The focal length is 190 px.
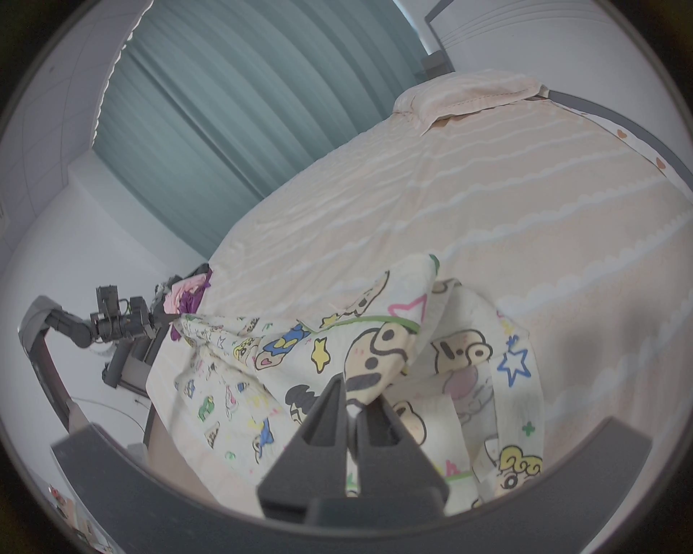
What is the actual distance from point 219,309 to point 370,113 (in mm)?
1473

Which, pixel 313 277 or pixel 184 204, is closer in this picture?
pixel 313 277

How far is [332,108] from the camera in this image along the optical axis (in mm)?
1030

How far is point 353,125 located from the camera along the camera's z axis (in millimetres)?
1118

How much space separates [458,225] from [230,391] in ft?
1.18

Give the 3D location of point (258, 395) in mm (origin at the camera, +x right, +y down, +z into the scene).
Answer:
(-92, 123, 166)

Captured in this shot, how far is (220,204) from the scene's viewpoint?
167.1 centimetres

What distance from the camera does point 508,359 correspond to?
94 mm

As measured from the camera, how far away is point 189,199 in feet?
5.27

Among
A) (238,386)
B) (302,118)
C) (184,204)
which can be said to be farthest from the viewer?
(184,204)

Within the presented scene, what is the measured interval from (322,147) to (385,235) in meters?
1.41

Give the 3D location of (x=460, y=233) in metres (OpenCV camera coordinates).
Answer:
(0.121, -0.047, 0.176)

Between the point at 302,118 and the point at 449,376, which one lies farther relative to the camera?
the point at 302,118

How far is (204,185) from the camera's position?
1.50 metres

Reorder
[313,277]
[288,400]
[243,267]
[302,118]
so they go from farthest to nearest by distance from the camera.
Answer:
[302,118], [243,267], [313,277], [288,400]

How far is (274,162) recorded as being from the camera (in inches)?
53.35

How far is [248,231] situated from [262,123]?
0.99 metres

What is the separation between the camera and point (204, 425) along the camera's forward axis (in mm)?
195

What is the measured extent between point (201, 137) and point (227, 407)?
6.549 feet

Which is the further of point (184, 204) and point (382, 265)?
point (184, 204)

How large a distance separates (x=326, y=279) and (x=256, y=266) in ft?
0.97

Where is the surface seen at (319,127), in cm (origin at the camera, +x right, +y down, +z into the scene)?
(-19.6, -110.5, 114.4)

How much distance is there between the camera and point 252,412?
15.2 centimetres
